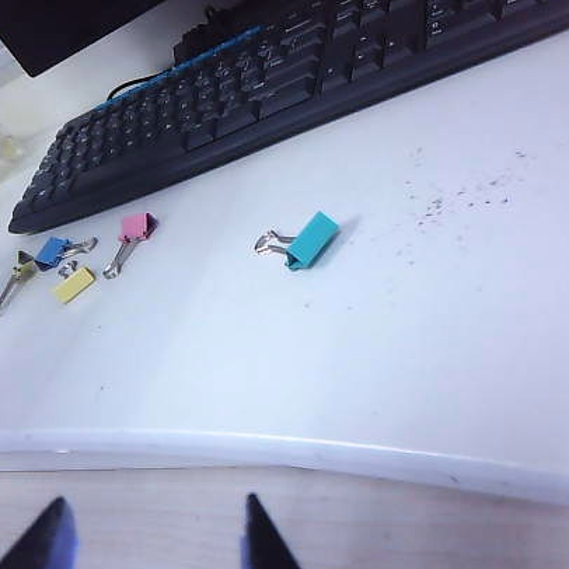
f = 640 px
Which side of the yellow clip at (80,279) would I tap, right or left as seen in the image, to move it closer to the blue clip at (304,247)?
[A] right [B] left

B

If the wrist camera were rolled a half turn about its viewing axis before the shot, which side of the yellow clip at (80,279) would the blue clip at (304,247) appear on, left or right?
[A] left [B] right

A

